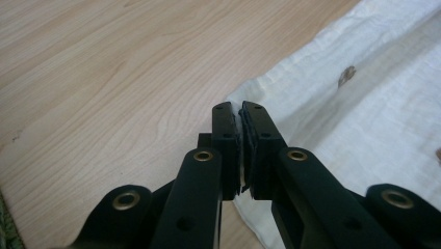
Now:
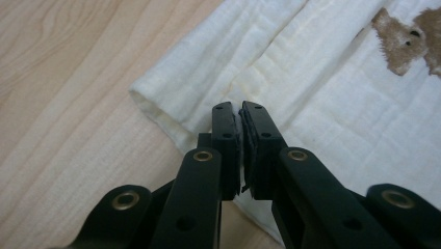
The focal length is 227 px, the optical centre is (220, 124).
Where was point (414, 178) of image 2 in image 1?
out of view
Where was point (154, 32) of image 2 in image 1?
hidden
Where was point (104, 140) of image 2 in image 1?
hidden
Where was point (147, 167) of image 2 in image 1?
out of view
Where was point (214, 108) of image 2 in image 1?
on the gripper
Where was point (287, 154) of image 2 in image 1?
on the gripper
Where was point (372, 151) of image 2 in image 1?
out of view
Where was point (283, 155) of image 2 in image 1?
on the gripper
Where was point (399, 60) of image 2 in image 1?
out of view
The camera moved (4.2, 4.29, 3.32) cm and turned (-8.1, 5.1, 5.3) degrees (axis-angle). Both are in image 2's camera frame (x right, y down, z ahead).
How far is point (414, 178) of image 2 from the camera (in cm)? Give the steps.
Same point in image 1: out of view, so can't triangulate
Depth ≈ 10.7 cm
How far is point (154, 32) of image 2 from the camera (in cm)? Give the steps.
Same point in image 1: hidden, so can't triangulate
Depth ≈ 13.1 cm
